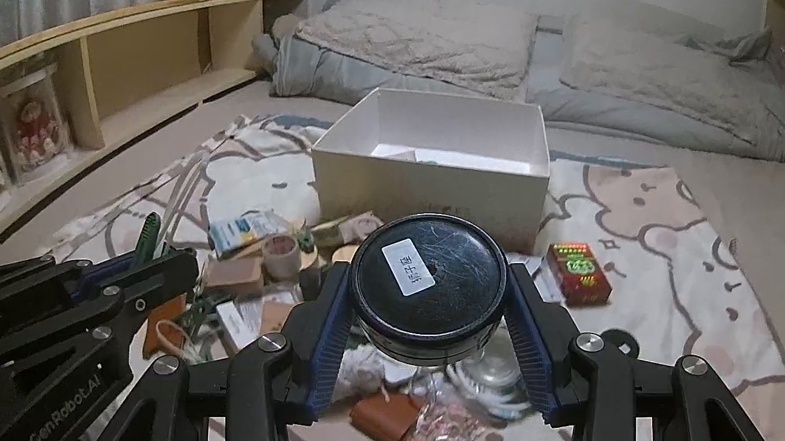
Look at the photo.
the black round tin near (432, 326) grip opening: 4 cm
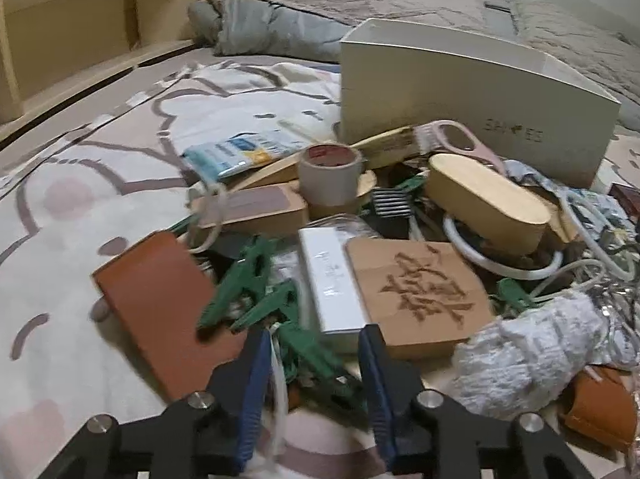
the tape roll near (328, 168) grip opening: 4 cm
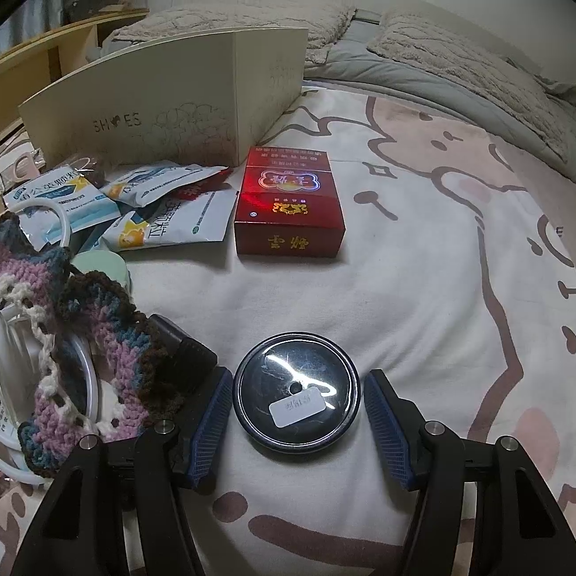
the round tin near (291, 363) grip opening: 5 cm
